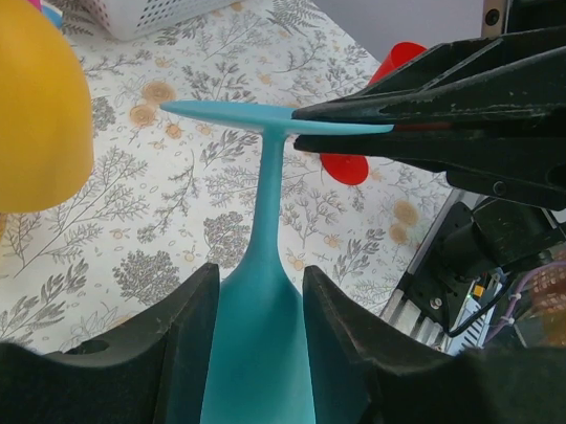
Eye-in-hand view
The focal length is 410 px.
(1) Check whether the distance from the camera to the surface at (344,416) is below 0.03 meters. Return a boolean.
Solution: false
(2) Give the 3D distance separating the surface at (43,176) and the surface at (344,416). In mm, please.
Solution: 197 millimeters or so.
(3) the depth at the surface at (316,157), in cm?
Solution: Somewhere near 54.2 centimeters.
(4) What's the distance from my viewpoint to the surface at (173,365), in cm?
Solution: It's 8.1 centimeters away.
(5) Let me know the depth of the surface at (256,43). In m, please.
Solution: 0.600 meters from the camera.
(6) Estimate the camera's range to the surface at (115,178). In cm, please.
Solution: Estimated at 41.1 centimeters.
